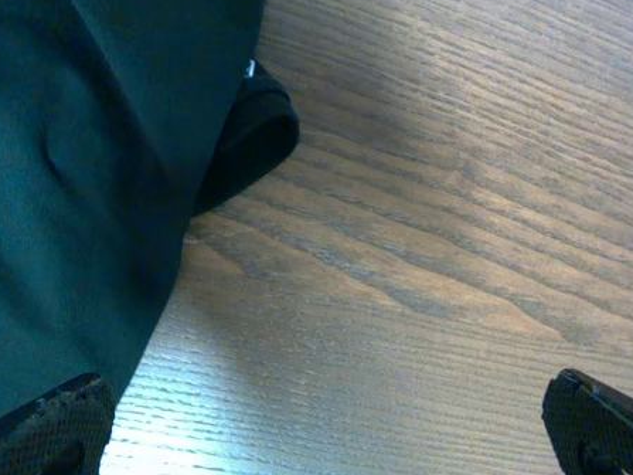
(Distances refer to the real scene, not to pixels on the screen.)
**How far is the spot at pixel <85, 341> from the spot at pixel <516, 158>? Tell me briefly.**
Estimated: 212 millimetres.

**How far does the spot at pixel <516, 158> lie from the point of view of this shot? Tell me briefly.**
Approximately 231 millimetres.

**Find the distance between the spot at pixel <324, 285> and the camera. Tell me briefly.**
205 millimetres or so.

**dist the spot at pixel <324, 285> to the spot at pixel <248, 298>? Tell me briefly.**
Somewhere around 34 millimetres.

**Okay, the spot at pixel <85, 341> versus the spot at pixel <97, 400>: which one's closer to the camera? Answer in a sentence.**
The spot at pixel <97, 400> is the nearer one.

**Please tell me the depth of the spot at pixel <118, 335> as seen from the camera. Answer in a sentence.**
It's 180 millimetres away.

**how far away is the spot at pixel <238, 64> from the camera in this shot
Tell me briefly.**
Roughly 184 millimetres.

